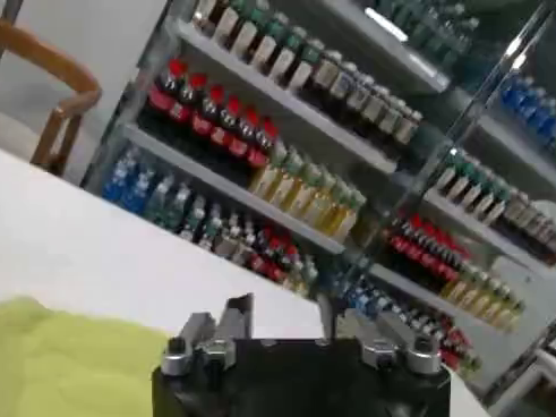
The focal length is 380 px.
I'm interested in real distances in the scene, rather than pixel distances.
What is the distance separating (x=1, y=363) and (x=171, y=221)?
1.067 metres

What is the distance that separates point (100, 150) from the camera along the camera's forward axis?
1099mm

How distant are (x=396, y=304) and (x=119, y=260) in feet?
4.876

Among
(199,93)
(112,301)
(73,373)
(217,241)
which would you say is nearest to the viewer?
(73,373)

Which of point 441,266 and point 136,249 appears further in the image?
point 441,266

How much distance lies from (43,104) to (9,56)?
0.733 ft

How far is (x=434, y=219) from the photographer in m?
1.839

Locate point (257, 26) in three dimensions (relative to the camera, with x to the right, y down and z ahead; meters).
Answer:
(-0.066, -0.577, 1.189)

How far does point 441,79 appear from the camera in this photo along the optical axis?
1.351 m

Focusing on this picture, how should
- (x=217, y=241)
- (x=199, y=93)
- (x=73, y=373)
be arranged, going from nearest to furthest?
(x=73, y=373) < (x=199, y=93) < (x=217, y=241)

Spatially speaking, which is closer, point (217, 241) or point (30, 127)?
point (217, 241)

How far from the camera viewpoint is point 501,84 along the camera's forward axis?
1230 millimetres

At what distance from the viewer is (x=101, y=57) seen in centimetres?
159.4

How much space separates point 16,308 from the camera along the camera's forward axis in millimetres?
287

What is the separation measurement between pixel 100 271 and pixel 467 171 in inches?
57.20

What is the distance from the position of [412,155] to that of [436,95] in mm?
251

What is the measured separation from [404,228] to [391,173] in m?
0.237

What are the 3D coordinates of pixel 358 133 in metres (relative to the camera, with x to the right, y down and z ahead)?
(0.293, -0.275, 1.380)

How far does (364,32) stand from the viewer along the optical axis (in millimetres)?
1256

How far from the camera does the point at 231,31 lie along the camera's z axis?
117.5 cm

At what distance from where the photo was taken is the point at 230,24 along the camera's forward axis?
115.7 centimetres

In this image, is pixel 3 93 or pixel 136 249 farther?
pixel 3 93

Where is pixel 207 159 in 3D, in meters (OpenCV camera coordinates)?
(-0.244, -0.170, 1.288)
